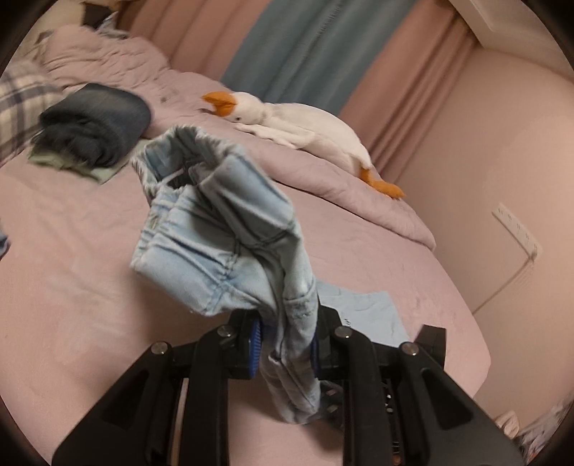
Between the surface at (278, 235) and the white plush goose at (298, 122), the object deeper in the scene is the white plush goose at (298, 122).
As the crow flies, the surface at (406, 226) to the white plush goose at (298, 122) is 58 centimetres.
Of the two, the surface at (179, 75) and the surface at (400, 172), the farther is the surface at (400, 172).
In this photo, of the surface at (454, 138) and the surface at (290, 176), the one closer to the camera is the surface at (290, 176).
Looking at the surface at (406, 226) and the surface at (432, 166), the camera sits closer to the surface at (406, 226).
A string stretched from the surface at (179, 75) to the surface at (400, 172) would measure 165 centimetres.
